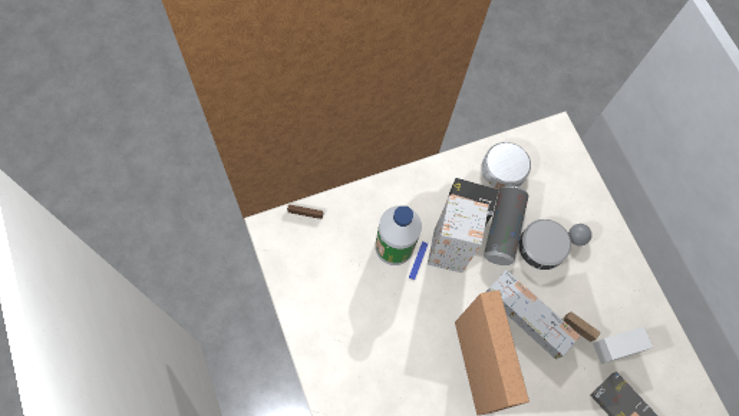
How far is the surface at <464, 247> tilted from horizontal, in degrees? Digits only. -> 89
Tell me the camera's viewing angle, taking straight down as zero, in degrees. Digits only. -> 21
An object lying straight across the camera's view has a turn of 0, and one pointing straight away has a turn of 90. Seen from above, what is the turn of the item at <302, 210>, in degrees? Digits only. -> 11
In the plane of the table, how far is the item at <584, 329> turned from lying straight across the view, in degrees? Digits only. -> 37
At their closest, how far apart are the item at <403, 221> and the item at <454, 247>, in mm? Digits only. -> 28
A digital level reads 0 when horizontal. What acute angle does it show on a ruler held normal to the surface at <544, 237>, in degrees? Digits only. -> 90
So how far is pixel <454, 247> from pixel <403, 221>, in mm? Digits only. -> 96
